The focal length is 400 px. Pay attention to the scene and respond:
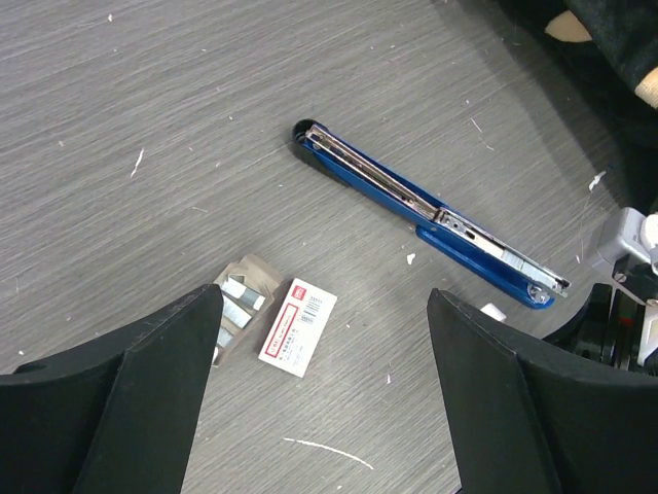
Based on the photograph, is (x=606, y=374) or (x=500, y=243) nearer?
(x=606, y=374)

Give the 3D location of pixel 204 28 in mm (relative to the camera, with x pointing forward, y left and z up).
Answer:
(343, 108, 189)

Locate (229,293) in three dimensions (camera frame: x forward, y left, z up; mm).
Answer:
(318, 79, -36)

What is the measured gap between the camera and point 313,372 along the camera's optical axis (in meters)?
0.33

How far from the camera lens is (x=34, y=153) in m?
0.30

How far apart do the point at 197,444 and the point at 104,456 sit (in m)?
0.26

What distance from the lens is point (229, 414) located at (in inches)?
12.15

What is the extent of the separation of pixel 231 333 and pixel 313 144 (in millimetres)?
164

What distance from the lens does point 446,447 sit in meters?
0.35

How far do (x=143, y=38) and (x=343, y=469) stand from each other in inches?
15.30

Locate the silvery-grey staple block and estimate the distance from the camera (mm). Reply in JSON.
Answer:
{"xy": [239, 301], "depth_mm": 319}

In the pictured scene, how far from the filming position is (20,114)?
0.30 meters

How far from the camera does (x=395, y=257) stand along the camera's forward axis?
0.36 metres

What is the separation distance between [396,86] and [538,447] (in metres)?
0.36

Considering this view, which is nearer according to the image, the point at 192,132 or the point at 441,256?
the point at 192,132

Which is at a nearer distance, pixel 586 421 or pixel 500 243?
pixel 586 421

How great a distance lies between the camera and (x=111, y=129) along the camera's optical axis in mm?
314

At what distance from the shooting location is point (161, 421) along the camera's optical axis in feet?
0.32
